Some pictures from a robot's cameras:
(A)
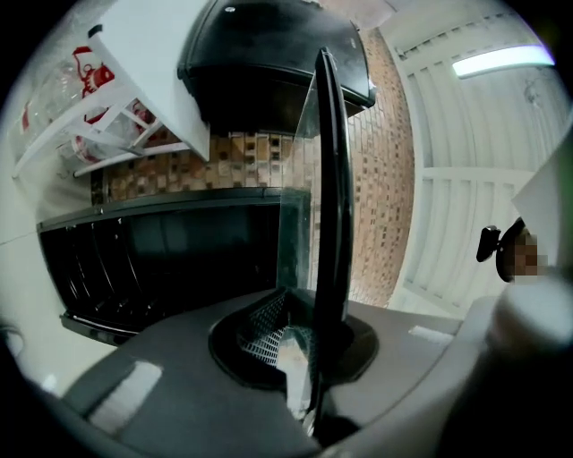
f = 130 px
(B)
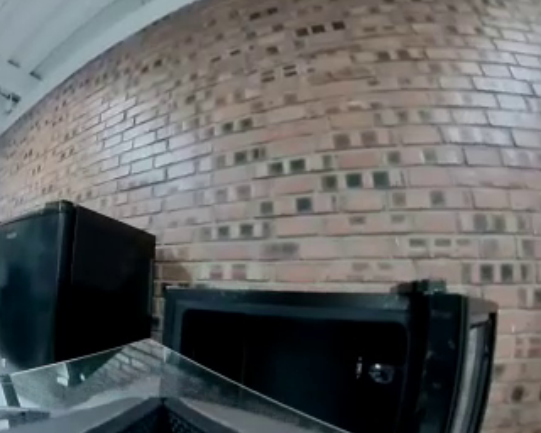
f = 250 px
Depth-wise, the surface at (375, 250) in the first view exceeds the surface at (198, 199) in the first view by 0.746 m.
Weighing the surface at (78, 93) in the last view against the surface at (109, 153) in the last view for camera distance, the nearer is the surface at (109, 153) in the last view.
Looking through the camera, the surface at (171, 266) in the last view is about 0.762 m away.
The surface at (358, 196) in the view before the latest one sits 0.797 m from the camera.
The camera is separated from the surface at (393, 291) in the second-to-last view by 1.297 m.
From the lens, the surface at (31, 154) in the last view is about 1.188 m away.
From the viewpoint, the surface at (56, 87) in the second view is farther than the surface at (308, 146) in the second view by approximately 0.524 m.
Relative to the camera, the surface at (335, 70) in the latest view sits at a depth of 0.835 m.
